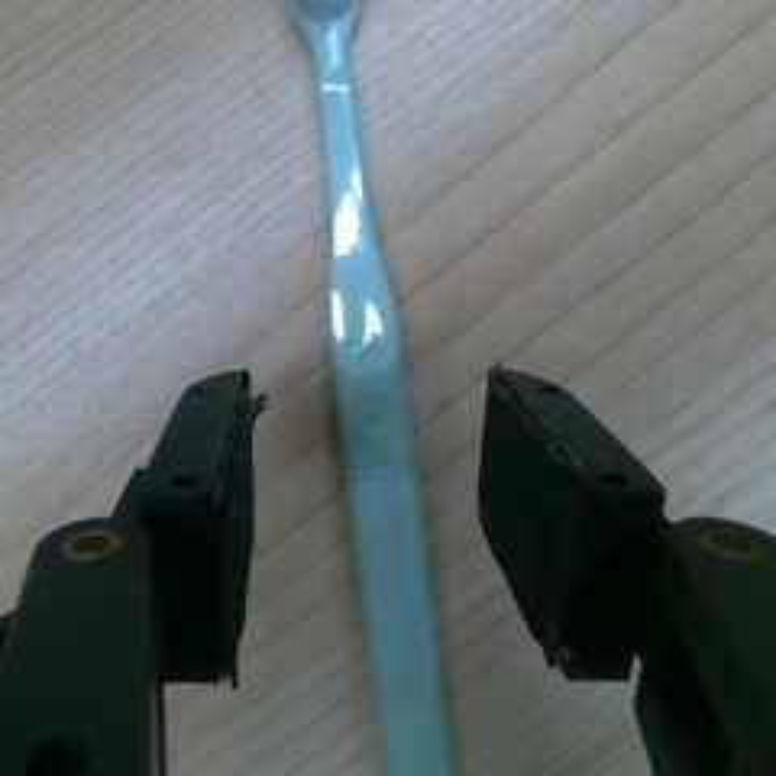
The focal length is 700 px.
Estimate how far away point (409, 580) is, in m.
0.13
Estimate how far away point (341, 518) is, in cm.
12.9
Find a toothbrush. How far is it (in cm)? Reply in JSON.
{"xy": [379, 486], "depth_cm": 12.4}
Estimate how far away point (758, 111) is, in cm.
11.7
